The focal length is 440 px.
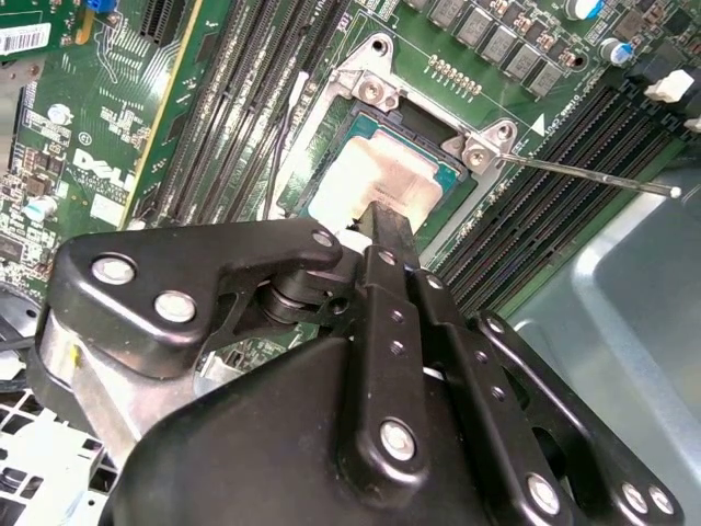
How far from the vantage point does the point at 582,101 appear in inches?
6.13

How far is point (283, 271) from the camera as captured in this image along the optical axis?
10.1 centimetres

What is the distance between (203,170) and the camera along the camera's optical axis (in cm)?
17.2

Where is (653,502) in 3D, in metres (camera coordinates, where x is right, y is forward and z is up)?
(0.060, 0.084, -0.047)

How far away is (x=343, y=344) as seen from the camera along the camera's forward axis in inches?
3.39

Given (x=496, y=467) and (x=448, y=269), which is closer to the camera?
(x=496, y=467)

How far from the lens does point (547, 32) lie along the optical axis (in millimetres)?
143

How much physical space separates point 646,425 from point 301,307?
11.4 cm

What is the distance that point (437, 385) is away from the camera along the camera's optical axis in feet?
0.300

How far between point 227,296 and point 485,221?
0.126 metres

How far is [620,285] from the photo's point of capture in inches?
6.62

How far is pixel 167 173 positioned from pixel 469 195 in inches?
4.77

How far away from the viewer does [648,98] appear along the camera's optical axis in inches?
5.79

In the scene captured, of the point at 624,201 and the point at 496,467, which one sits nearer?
the point at 496,467

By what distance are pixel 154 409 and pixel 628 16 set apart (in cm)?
17.2

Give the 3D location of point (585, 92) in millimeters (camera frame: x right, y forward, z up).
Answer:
(85, 154, 60)

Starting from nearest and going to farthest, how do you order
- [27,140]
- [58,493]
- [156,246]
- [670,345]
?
1. [156,246]
2. [670,345]
3. [27,140]
4. [58,493]

